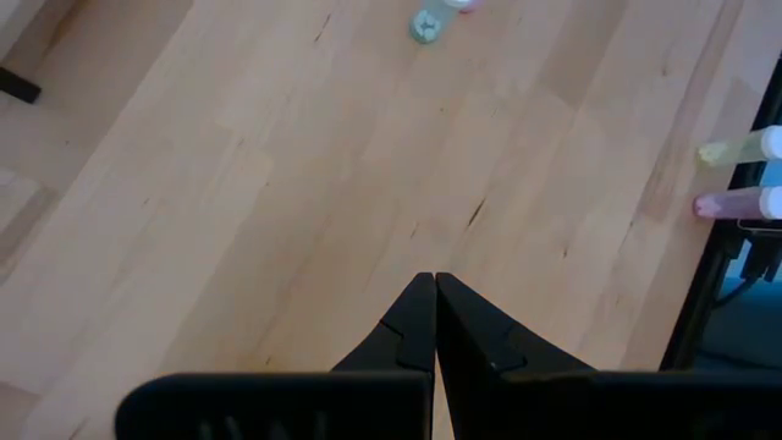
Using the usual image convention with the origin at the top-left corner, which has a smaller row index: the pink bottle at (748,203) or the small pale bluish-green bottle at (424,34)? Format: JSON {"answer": "the small pale bluish-green bottle"}
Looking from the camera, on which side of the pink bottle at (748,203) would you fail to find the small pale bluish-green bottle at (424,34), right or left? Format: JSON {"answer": "right"}
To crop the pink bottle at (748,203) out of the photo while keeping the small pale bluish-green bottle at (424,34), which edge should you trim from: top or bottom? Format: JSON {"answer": "bottom"}
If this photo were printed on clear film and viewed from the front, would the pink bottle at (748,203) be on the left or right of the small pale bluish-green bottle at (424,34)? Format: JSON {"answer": "right"}
